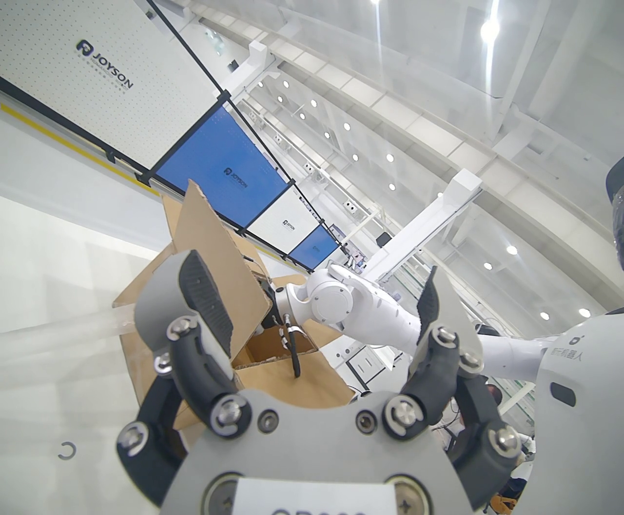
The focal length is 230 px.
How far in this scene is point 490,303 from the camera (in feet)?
19.728

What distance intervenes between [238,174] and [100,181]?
1.397m

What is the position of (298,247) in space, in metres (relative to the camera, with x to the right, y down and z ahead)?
(-0.388, -0.211, 4.715)

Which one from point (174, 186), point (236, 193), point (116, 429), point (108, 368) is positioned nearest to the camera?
point (116, 429)

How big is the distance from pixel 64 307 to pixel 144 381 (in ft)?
0.533

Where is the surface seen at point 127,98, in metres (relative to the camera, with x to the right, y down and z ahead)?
(-1.476, -1.235, 1.684)

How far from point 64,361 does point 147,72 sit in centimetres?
227.8

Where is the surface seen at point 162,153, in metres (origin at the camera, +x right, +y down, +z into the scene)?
(-1.470, -0.983, 2.118)

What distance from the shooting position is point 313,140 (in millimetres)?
7321

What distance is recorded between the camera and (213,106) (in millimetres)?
2089

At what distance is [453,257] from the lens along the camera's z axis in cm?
659.6

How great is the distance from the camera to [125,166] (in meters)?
2.057

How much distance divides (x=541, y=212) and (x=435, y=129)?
2.647m

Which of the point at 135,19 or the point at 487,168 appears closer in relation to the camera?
the point at 135,19

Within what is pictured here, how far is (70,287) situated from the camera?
1.130 ft

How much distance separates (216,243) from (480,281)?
293.74 inches

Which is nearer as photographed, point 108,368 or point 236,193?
point 108,368

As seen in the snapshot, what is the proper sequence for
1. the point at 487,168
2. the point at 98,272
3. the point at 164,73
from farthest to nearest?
1. the point at 487,168
2. the point at 164,73
3. the point at 98,272

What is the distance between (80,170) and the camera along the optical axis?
5.025 feet

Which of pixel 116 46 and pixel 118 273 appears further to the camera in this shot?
pixel 116 46

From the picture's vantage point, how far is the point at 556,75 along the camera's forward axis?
292.7 cm

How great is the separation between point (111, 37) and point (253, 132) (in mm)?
1327

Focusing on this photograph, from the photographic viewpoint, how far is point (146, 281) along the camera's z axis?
0.339 meters
